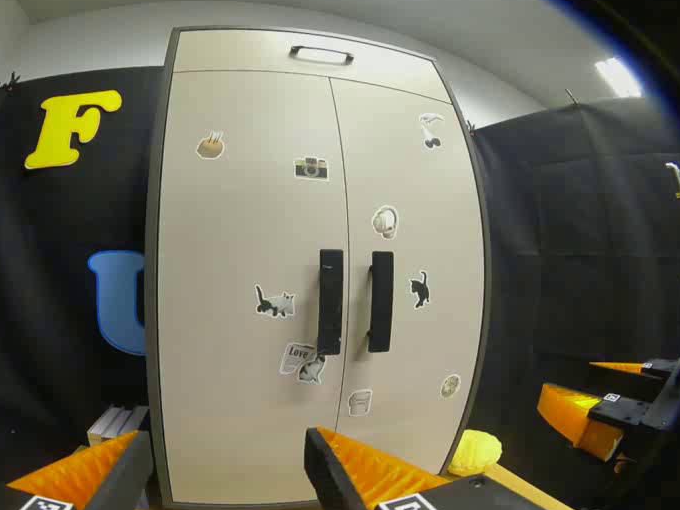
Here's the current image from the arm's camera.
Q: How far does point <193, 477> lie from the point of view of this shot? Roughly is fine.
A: 35 cm
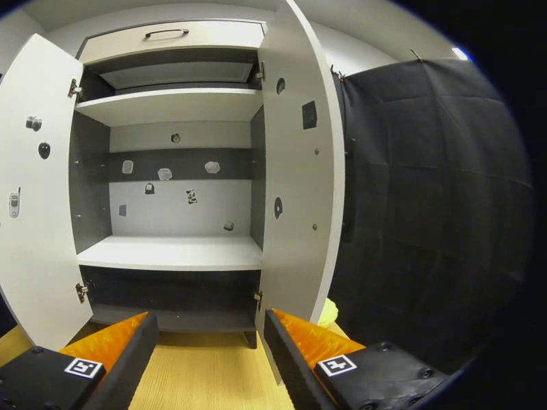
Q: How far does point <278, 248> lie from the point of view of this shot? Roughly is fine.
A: 39 cm
